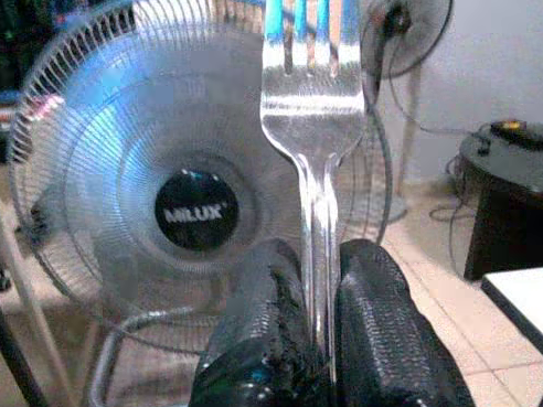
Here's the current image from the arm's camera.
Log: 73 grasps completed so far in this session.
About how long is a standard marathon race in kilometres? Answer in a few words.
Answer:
About 42 kilometres
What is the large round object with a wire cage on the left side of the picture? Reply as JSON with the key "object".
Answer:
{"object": "fan"}
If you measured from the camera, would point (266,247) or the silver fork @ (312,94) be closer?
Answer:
Point (266,247) is nearer the lens.
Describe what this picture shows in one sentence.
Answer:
A black gripper holds up a shiny metal utensil in a room with a tiled floor, with a big Milux appliance behind it and a dark table to the right.
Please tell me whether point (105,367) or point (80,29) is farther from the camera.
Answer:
I'd go with point (105,367).
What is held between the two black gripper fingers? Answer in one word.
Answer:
Fork
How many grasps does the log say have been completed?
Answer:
73 grasps
